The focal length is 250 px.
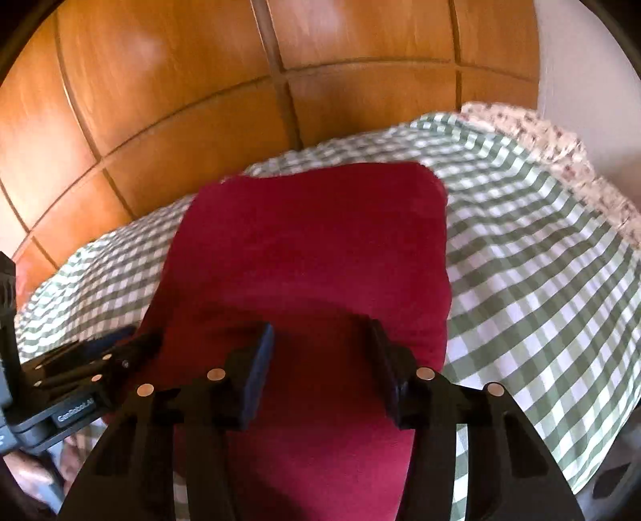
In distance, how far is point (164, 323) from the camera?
0.492 ft

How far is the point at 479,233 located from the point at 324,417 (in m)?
0.220

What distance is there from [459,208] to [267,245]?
211 mm

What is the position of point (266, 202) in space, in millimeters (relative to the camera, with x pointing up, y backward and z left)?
(50, -186, 41)

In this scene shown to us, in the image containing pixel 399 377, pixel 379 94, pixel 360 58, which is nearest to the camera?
pixel 399 377

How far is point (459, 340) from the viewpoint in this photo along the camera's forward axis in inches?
5.73

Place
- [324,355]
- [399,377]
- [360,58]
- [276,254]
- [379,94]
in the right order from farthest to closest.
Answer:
[379,94] > [360,58] > [276,254] > [324,355] > [399,377]

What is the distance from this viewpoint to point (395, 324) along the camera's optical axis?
0.118 metres

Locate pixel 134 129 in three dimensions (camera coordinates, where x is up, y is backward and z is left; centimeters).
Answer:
(25.5, -31.0, 34.1)

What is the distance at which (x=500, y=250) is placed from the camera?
0.190 metres

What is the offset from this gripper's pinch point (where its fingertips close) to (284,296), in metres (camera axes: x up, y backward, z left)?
(0.021, -0.003, 0.020)

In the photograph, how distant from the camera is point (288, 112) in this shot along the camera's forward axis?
0.384 m

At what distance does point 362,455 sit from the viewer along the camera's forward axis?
8.5 centimetres

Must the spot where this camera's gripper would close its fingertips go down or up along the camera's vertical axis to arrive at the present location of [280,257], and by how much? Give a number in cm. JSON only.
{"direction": "up", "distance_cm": 4.3}

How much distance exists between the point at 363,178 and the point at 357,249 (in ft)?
0.226

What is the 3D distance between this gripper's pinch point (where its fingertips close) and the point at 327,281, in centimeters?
3.0

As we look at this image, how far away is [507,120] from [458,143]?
0.194m

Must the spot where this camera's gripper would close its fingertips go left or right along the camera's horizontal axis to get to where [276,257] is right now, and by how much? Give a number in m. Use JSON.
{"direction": "left", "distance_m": 0.027}

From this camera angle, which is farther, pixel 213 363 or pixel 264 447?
pixel 213 363

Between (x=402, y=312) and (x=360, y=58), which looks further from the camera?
(x=360, y=58)

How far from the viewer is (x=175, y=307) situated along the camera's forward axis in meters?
0.151

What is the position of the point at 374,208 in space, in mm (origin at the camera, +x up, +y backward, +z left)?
(41, -165, -39)

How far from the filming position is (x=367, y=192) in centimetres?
17.5

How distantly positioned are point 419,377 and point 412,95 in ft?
1.729

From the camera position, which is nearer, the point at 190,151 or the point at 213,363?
the point at 213,363

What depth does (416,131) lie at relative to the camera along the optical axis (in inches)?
14.42

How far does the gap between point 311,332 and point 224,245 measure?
9.1cm
